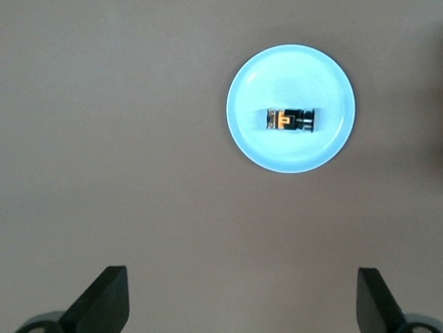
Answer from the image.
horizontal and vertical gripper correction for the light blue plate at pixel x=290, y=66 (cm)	right: 4.4, then up: 13.4
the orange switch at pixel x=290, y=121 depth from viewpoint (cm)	55.1
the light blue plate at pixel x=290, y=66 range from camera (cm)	56.9
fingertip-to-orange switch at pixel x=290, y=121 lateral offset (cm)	right: 4.3
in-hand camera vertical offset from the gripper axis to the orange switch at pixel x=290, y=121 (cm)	up: 5.6
